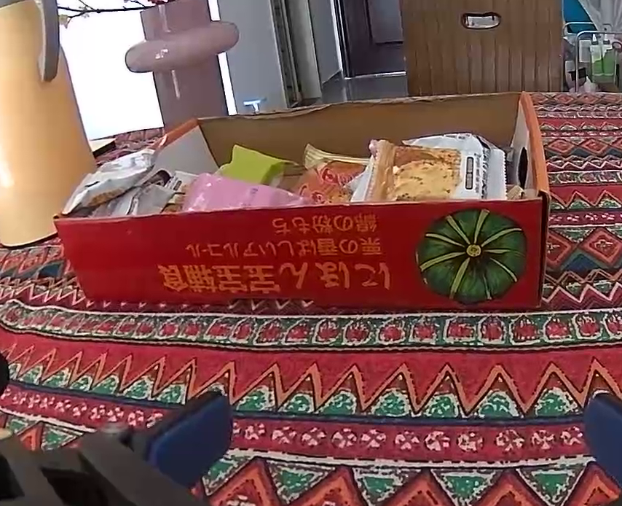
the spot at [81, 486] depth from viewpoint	0.077 m
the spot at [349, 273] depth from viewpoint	0.305 m
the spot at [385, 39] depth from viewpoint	4.583 m
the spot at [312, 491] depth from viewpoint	0.209 m
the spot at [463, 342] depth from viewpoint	0.274 m
